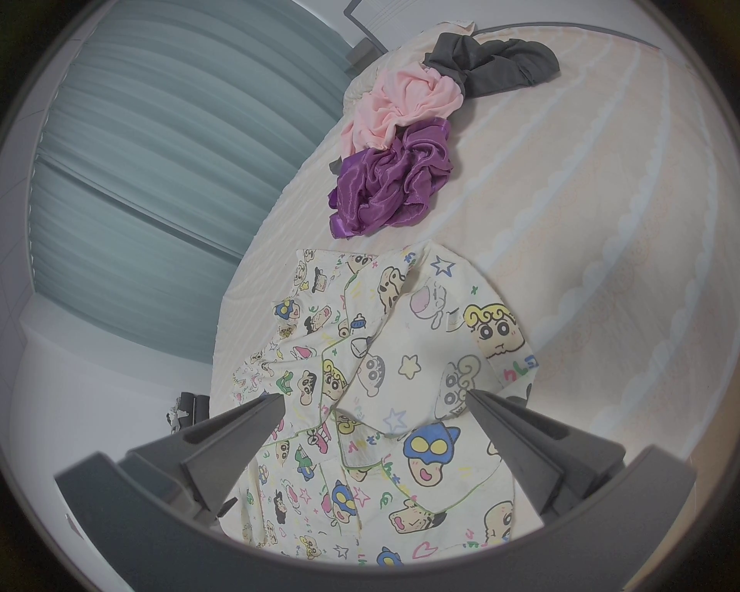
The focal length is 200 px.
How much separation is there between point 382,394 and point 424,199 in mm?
216

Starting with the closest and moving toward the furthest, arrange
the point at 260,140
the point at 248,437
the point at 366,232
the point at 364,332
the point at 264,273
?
the point at 248,437, the point at 364,332, the point at 366,232, the point at 264,273, the point at 260,140

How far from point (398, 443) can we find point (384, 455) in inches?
0.73

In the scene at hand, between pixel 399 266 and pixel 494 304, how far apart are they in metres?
0.094

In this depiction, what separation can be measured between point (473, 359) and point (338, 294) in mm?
182

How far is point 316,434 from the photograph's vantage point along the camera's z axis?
0.220 meters

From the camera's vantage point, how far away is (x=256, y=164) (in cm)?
106.1

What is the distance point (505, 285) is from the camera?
0.468ft

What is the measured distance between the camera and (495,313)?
129 millimetres

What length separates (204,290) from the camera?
56.29 inches

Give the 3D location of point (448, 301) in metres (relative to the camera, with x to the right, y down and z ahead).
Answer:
(0.071, 0.004, 0.170)

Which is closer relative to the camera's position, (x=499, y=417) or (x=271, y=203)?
(x=499, y=417)

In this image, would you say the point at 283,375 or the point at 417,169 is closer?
the point at 417,169

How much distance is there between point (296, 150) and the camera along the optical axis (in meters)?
1.105

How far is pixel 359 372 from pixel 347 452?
0.280ft

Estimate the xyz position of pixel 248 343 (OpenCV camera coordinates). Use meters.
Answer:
(-0.354, 0.139, 0.521)

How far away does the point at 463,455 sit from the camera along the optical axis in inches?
3.89

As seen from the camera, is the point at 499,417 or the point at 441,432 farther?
the point at 441,432

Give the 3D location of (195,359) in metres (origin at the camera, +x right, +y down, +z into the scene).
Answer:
(-2.055, 0.740, 1.834)

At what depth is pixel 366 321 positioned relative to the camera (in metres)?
0.220

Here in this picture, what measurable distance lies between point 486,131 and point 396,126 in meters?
0.126

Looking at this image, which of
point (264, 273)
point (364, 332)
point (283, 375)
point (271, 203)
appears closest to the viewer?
point (364, 332)

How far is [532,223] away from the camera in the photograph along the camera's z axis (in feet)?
0.453
